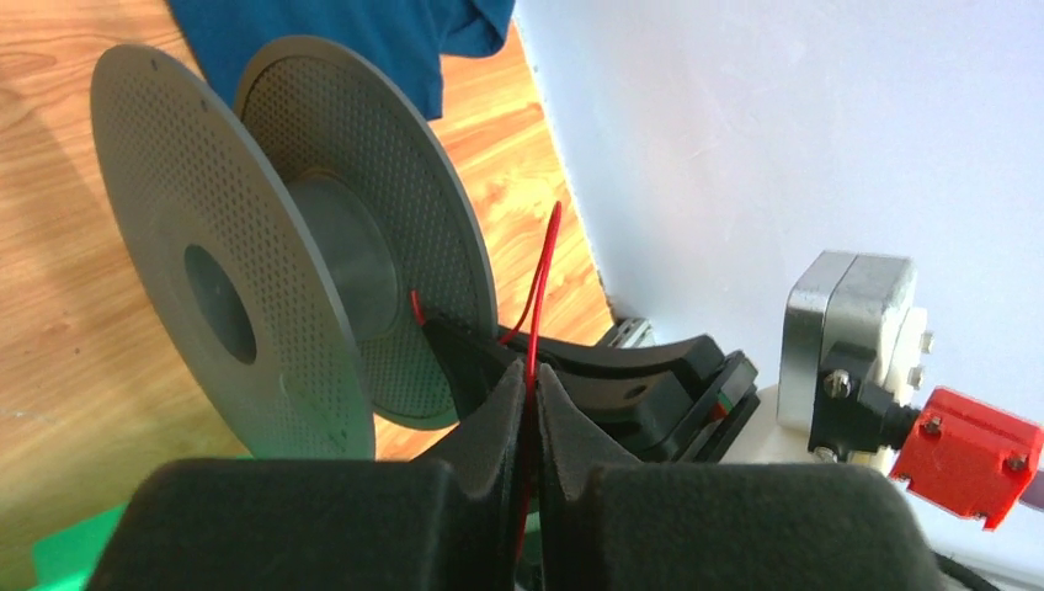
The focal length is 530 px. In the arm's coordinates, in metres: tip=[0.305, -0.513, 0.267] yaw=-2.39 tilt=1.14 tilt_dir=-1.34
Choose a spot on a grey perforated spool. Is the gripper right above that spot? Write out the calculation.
Grey perforated spool: at (331, 120)
Going straight down, the gripper lands at: (228, 336)
Gap right in the image ≈ -0.014 m, after correcting for the viewing angle (in raw pixels, the point is right of the landing spot)
Gap up in the image ≈ 0.090 m
Image right, in the arm's axes = (cos(yaw), sin(yaw)) = (cos(-2.39), sin(-2.39)) = (-0.731, -0.683)
Image up, in the arm's axes = (-sin(yaw), cos(yaw)) = (0.683, -0.731)
Move = gap right * image right + gap up * image up = -0.014 * (-0.731, -0.683) + 0.090 * (0.683, -0.731) = (0.072, -0.056) m
New position = tip + move = (0.305, -0.513) + (0.072, -0.056) = (0.377, -0.569) m
Length of the move = sqrt(0.072^2 + (-0.056)^2) = 0.091 m
Lined up (within 0.02 m)? 0.091 >= 0.02, so no
